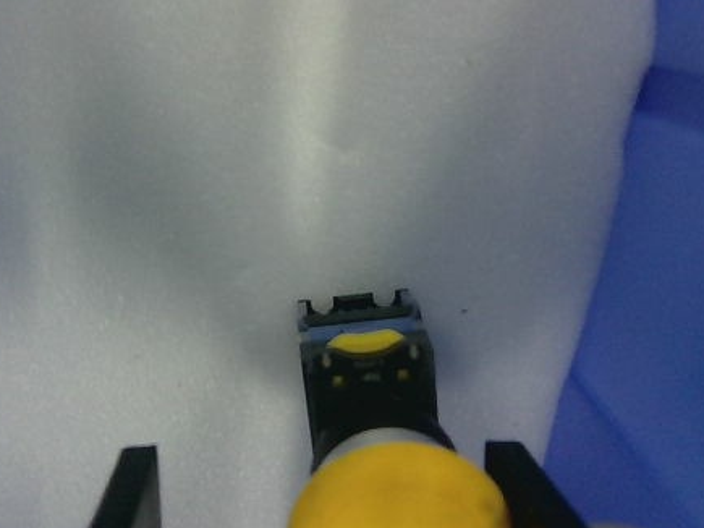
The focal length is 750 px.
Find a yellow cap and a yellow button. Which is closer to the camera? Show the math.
Yellow cap: at (395, 517), depth ≈ 12.7 cm
Yellow button: at (377, 342), depth ≈ 16.2 cm
Comparison: 12.7 < 16.2
Closer to the camera: yellow cap
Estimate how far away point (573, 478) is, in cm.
20.0
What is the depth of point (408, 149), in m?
0.187
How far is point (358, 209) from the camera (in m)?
0.192
